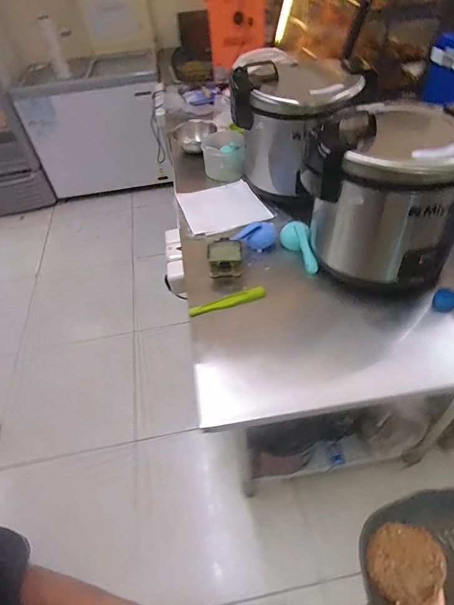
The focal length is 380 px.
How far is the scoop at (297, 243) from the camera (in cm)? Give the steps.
Edges: (296, 220), (310, 274)
Physical size ≈ 16.4 cm
Apparent size = sqrt((310 - 296)^2 + (274 - 220)^2) = 56 px
Distance = focal length * physical size / apparent size = 380 * 16.4 / 56 = 111.3 cm
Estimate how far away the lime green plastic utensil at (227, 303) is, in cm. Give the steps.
Edges: (188, 312), (265, 290)
Physical size ≈ 21.7 cm
Apparent size = sqrt((265 - 188)^2 + (312 - 290)^2) = 80 px
Distance = focal length * physical size / apparent size = 380 * 21.7 / 80 = 103.1 cm
